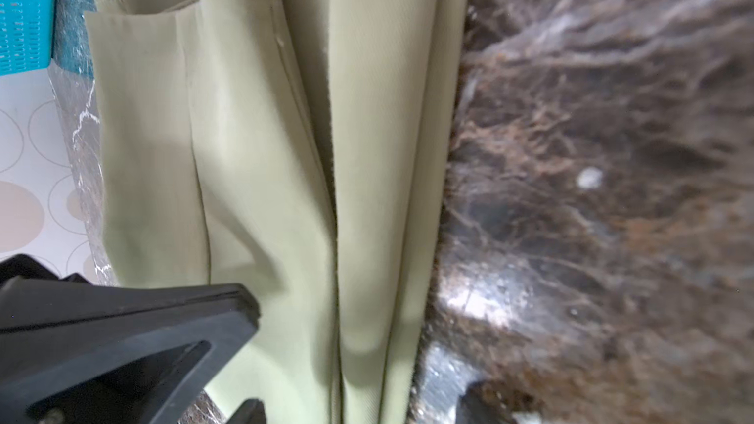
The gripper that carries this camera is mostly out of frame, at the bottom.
Q1. Next target the cloth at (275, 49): what gripper-frame move gets the fingertips there?
A1. 2.4 cm to the left, 8.7 cm up, 4.7 cm forward.

